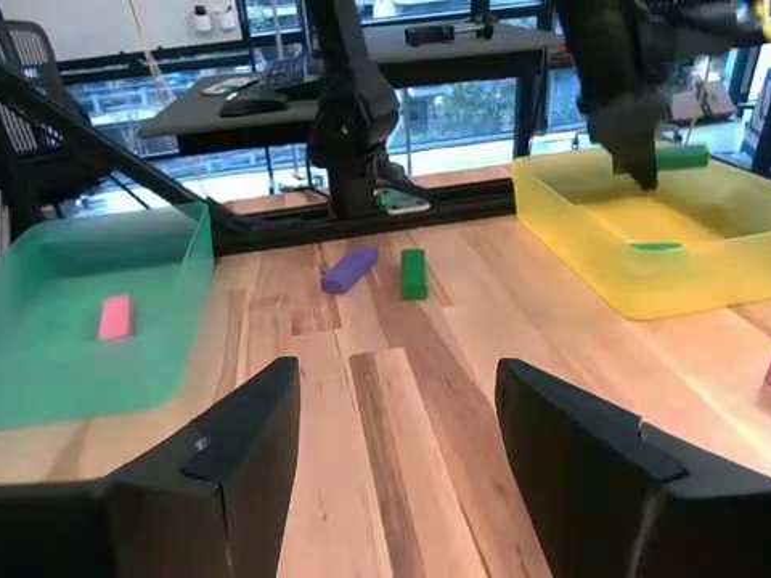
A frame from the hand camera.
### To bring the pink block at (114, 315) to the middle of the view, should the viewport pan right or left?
Left.

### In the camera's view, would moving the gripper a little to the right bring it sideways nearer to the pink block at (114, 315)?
No.

